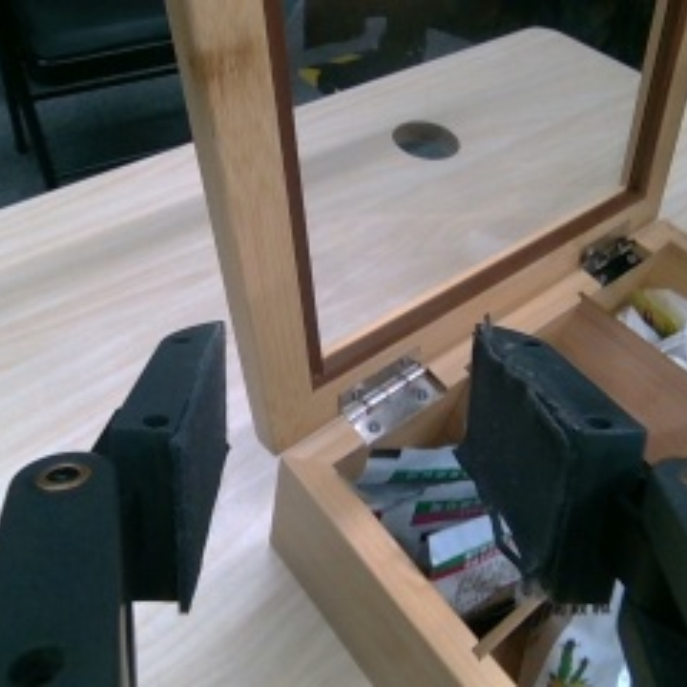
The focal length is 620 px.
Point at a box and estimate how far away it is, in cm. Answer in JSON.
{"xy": [536, 127], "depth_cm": 22.8}
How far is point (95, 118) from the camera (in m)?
1.50
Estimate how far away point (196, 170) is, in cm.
41.5
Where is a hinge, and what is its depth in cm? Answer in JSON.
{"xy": [402, 390], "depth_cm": 22.2}
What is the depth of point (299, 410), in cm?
20.1
